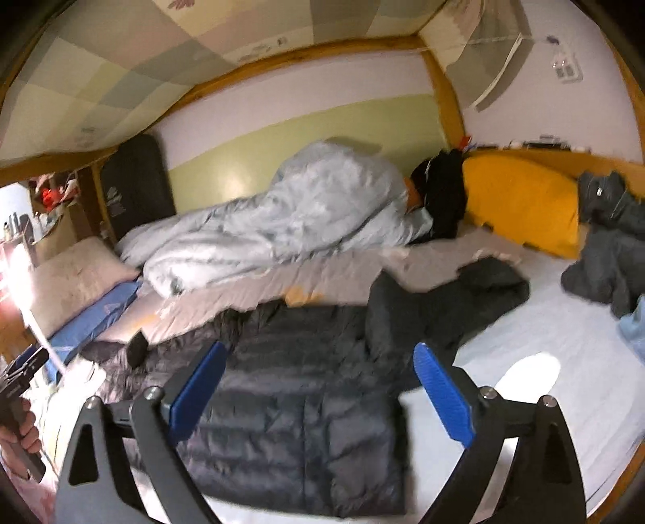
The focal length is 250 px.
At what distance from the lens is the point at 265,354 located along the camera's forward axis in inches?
15.51

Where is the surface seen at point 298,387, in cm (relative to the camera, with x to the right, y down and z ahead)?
(-2.8, 15.7, 30.8)

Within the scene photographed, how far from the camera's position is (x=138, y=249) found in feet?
2.989

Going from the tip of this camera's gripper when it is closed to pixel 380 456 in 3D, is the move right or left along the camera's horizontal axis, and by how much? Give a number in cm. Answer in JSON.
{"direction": "right", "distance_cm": 5.0}

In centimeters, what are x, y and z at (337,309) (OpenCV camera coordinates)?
(3.2, 6.9, 44.6)

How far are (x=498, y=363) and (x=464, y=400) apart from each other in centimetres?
26.2

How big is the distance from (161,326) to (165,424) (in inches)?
29.83

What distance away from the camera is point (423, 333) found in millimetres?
307

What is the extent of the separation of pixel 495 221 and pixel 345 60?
994 mm

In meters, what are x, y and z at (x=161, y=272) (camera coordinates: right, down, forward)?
(-0.626, 0.004, 0.834)

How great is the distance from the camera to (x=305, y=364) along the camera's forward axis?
350 mm

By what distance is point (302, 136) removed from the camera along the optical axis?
1.025 m

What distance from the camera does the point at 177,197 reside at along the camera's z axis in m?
1.133

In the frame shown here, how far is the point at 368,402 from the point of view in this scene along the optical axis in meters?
0.212

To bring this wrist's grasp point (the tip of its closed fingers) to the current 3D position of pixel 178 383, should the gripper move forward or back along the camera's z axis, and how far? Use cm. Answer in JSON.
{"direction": "back", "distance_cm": 5.8}

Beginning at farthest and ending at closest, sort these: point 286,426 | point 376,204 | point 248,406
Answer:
1. point 376,204
2. point 248,406
3. point 286,426

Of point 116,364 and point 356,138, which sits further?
point 356,138

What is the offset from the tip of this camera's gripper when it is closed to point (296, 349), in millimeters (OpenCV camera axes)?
(-40, 91, 261)

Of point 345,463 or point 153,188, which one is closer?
point 345,463

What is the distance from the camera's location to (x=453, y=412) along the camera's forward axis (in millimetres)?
66

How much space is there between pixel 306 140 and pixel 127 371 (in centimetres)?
111.7

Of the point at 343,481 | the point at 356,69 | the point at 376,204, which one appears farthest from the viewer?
the point at 356,69

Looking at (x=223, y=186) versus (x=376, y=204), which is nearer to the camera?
(x=376, y=204)

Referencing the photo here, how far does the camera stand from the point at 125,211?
1.072 m

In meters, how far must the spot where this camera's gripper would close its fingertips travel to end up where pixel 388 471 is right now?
0.137

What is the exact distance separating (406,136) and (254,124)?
734 mm

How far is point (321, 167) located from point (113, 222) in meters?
1.322
